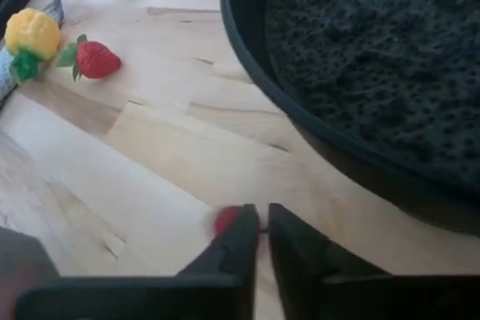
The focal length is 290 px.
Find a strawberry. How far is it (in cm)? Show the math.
Pixel: (85, 55)
Edge pixels: (67, 45), (105, 75)
Span in the image = sqrt((105 - 67)**2 + (75 - 45)**2) = 48 px
True span ~ 4.1 cm
Distance = focal length * true span / span in the image = 290 * 4.1 / 48 = 24.8 cm
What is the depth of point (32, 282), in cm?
16.1
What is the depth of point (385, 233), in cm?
11.7
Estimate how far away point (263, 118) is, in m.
0.17
